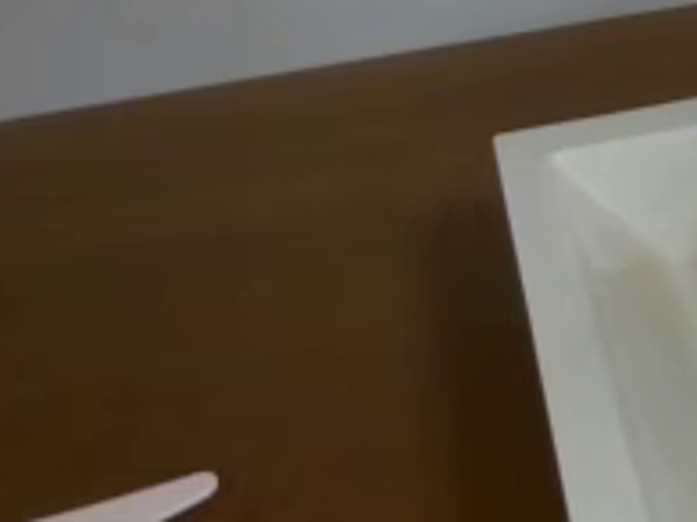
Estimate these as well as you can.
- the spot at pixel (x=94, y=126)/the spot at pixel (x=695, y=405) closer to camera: the spot at pixel (x=695, y=405)
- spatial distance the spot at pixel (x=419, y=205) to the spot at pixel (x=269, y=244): 63 mm
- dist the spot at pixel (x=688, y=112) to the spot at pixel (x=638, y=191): 34 mm
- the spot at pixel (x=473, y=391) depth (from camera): 387 mm
